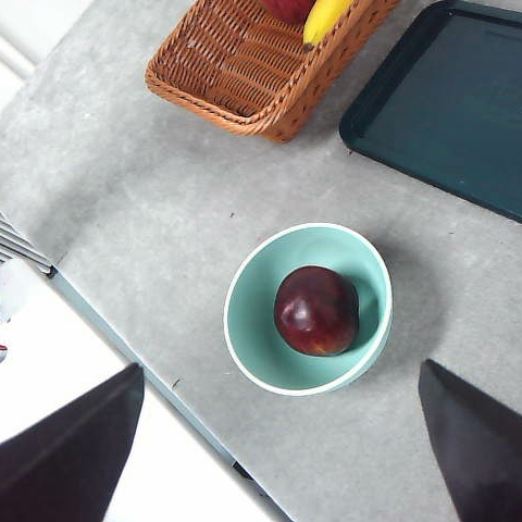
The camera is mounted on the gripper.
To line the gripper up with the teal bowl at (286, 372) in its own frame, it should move 0.3 cm to the right and 12.4 cm down.
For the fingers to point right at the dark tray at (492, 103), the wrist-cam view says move up.
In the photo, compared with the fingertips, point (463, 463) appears lower.
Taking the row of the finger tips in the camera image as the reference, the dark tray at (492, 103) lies above it.
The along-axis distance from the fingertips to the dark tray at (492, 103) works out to 29.4 cm.
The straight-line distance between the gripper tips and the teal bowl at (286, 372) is 22.2 cm.
